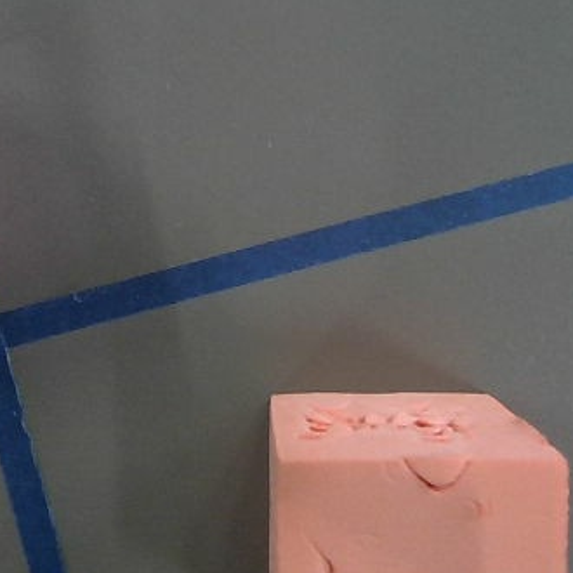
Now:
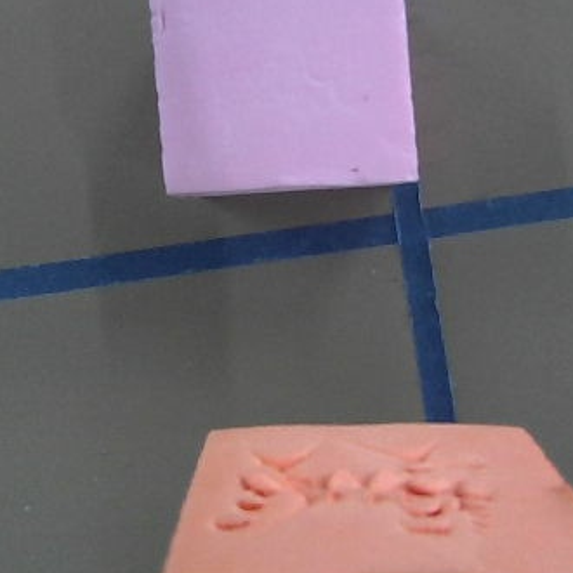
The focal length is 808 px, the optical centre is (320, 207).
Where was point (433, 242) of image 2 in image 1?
[11, 352]
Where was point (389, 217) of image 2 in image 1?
out of view
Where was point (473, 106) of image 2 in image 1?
[43, 186]
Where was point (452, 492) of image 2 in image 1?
moved
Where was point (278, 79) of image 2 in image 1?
out of view
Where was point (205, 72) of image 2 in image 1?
out of view
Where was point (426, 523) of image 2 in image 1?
moved
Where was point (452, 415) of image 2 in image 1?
[58, 552]
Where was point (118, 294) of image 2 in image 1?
out of view
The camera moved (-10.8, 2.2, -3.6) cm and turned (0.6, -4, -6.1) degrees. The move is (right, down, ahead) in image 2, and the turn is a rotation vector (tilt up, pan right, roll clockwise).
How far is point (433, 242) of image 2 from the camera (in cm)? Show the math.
Match in image 1: (11, 352)
Lens distortion: small
Corrected for the turn = (11, 352) rotated by (-0.6, 4, 6.1) degrees = (60, 327)
Disparity in x = 60 - 433 = -373 px
Pixels from centre = 60 - 320 = -260 px
Depth = (focal length * move right - pixels from centre * move ahead) / disparity = (808 * (-10.8) - (-260) * (-3.6)) / (-373) = (-8726.4 - 936) / (-373) = -9662.4 / (-373) = 25.9 cm
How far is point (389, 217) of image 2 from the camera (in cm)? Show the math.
Match in image 1: out of view, so can't triangulate
Depth by eye ≈ 25.9 cm
